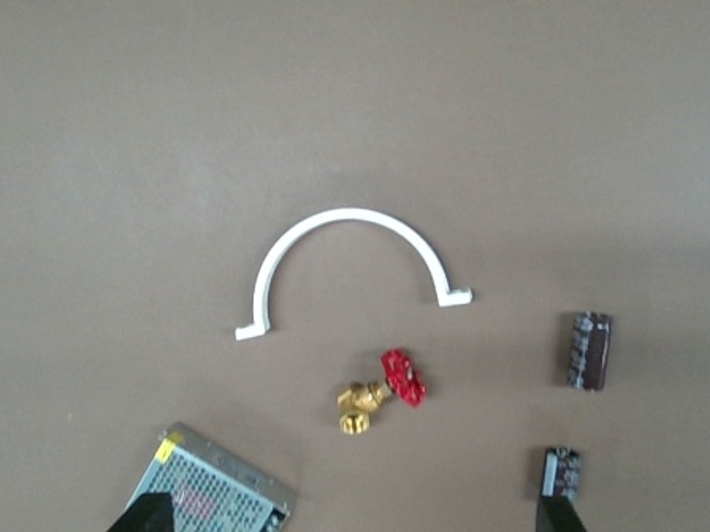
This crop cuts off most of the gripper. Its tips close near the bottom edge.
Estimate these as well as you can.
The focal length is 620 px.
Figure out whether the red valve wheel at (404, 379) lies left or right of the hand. Right
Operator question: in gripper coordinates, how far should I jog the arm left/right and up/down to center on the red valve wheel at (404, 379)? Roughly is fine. Right 2 centimetres, down 3 centimetres
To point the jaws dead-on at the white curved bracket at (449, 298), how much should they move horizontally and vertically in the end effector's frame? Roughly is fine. Right 6 centimetres, up 3 centimetres
